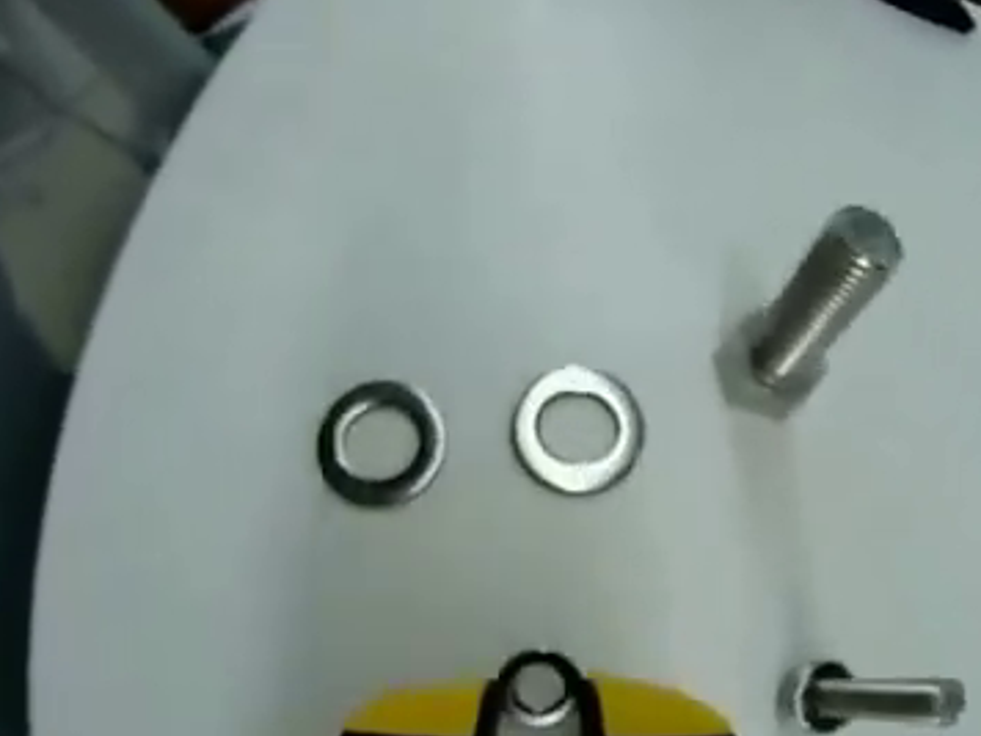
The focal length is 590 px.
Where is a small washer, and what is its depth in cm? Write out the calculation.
Position in the image: (593, 475)
Edges: (519, 402), (635, 460)
Apparent span = √((635 - 519)² + (460 - 402)²) = 130 px
True span ≈ 3.5 cm
Distance from the camera = focal length × true span / apparent span = 590 × 3.5 / 130 = 15.9 cm
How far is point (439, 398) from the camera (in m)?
0.16
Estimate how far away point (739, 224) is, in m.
0.19
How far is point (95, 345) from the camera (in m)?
0.17
